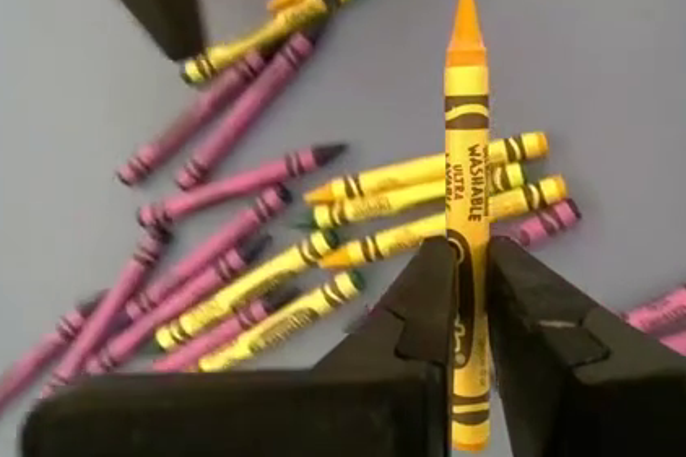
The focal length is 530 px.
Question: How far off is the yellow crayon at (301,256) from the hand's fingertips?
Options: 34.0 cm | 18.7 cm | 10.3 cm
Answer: 10.3 cm

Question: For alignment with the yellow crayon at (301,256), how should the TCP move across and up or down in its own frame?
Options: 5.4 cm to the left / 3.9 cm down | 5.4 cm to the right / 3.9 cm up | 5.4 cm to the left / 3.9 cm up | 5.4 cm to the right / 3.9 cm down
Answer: 5.4 cm to the left / 3.9 cm down

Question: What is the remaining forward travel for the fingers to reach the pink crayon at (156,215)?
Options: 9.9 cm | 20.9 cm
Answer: 9.9 cm

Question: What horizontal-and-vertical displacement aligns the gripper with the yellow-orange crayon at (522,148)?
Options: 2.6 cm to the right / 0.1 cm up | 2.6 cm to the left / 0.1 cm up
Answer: 2.6 cm to the right / 0.1 cm up

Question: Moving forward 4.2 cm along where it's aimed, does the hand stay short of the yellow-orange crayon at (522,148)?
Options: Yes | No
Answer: Yes

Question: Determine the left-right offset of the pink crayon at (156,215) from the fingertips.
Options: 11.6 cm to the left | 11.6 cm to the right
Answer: 11.6 cm to the left

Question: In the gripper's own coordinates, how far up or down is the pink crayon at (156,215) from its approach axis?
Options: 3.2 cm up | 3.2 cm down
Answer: 3.2 cm down

